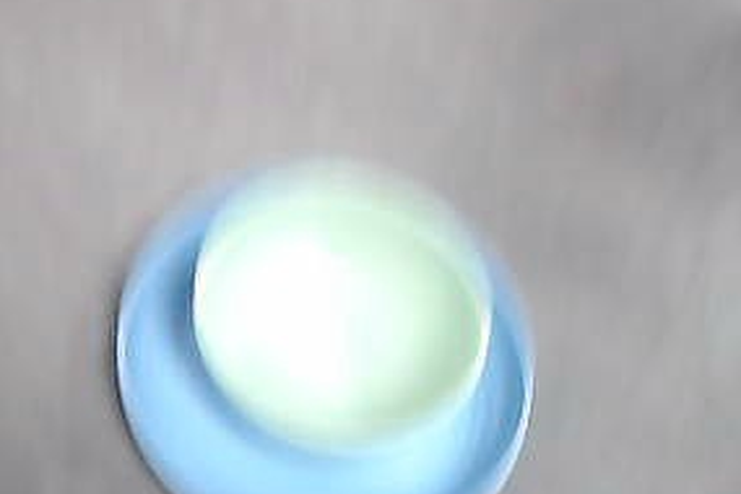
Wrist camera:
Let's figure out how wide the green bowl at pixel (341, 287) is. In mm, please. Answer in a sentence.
The real-world width of the green bowl at pixel (341, 287) is close to 142 millimetres.
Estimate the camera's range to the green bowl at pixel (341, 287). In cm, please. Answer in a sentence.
The green bowl at pixel (341, 287) lies at roughly 61 centimetres from the camera.
